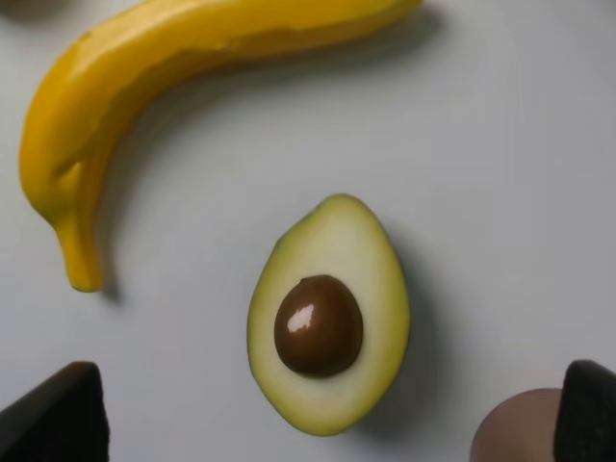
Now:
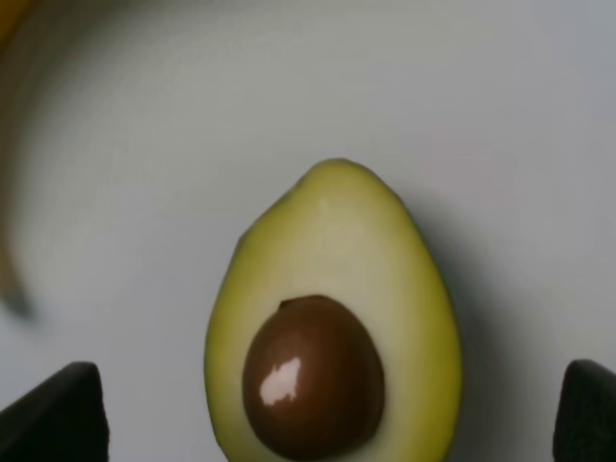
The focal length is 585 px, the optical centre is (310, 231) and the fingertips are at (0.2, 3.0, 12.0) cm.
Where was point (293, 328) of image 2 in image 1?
[309, 290]
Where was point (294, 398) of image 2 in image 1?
[308, 327]
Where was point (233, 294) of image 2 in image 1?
[270, 273]
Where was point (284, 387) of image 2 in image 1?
[303, 321]
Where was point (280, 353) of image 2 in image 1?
[301, 302]
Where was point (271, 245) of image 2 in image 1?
[296, 242]
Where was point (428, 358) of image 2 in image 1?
[392, 312]
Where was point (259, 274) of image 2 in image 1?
[288, 260]
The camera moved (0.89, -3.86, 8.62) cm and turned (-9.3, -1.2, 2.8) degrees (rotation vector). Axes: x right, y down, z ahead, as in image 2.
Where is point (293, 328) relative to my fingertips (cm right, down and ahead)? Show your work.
Match in image 1: (309, 290)
Lens distortion: small
Without the rotation = (309, 290) rotated by (9.3, 1.2, -2.8) degrees = (322, 195)
Disparity in y = 195 − 328 = -133 px
Pixels from centre = 195 − 231 = -36 px
Depth = (focal length × move down − pixels from centre × move ahead) / disparity = (585 × (-3.86) − (-36) × 8.62) / (-133) = (-2258.1 − (-310.32)) / (-133) = -1947.78 / (-133) = 14.6 cm
Right of the camera = (x − centre x) × depth / focal length = (293 − 310) × 14.6 / 585 = -0.4 cm
Down from the camera = (y − centre y) × depth / focal length = (328 − 231) × 14.6 / 585 = 2.4 cm
From the fingertips = (right, down, depth) − fingertips = (-0.4, 2.4, 14.6) − (0.2, 3.0, 12.0) = (-0.6, -0.6, 2.6) cm
Between the fingers? no
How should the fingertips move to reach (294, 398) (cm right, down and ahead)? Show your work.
Match in image 1: (308, 327)
Lens distortion: small
Without the rotation = (308, 327) rotated by (9.3, 1.2, -2.8) degrees = (323, 231)
Disparity in y = 231 − 398 = -167 px
Pixels from centre = 231 − 231 = 0 px
Depth = (focal length × move down − pixels from centre × move ahead) / disparity = (585 × (-3.86) − 0 × 8.62) / (-167) = (-2258.1 − 0) / (-167) = -2258.1 / (-167) = 13.5 cm
Right of the camera = (x − centre x) × depth / focal length = (294 − 310) × 13.5 / 585 = -0.4 cm
Down from the camera = (y − centre y) × depth / focal length = (398 − 231) × 13.5 / 585 = 3.9 cm
From the fingertips = (right, down, depth) − fingertips = (-0.4, 3.9, 13.5) − (0.2, 3.0, 12.0) = (-0.6, 0.9, 1.5) cm
Between the fingers? maybe
